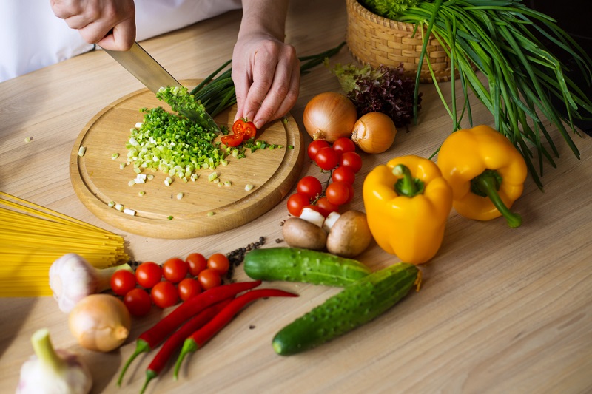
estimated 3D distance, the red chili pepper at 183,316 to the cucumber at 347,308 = 15 centimetres
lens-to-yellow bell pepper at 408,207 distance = 77 centimetres
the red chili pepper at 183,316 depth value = 78 centimetres
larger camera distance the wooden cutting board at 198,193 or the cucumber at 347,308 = the wooden cutting board
